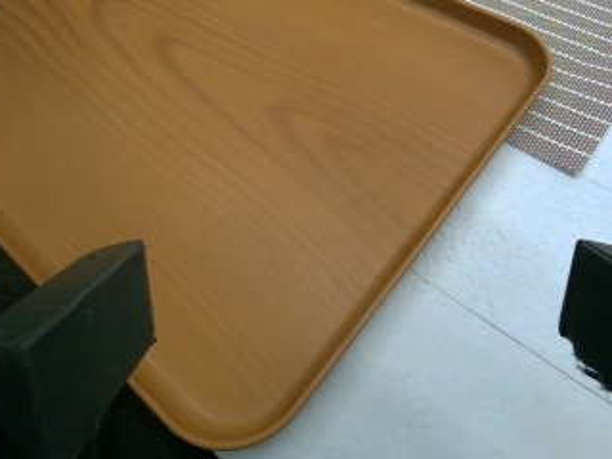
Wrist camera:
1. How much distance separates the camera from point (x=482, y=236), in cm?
About 19 cm.
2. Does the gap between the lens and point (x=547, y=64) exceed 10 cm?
yes
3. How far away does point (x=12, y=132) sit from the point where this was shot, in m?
Depth: 0.24 m.
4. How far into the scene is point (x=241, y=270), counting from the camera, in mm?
Roughly 189 mm from the viewpoint.
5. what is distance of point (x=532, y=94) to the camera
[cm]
It's about 21 cm away.
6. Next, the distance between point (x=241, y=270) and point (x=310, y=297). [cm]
Best guess: 3 cm.
